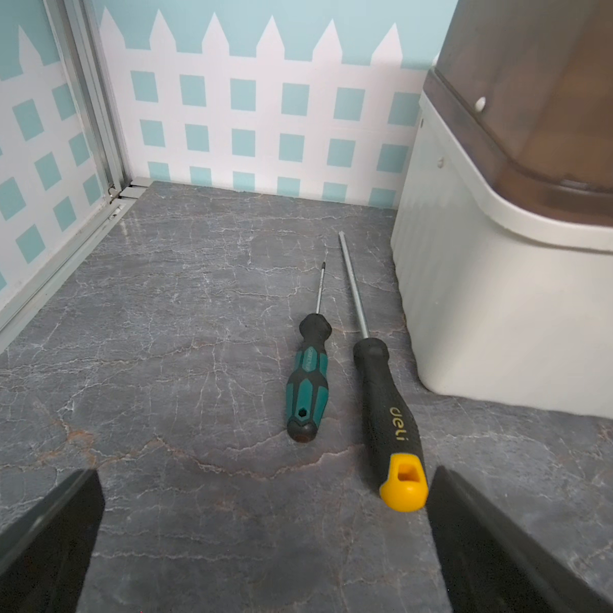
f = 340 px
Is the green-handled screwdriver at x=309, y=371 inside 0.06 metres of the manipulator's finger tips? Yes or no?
No

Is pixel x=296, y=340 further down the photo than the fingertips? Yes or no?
No

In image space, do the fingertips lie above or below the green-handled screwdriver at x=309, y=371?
Below

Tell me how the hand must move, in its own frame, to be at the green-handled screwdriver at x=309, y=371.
Right by 0.029 metres; down by 0.045 metres; forward by 0.107 metres

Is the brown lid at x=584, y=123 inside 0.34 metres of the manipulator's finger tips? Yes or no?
Yes

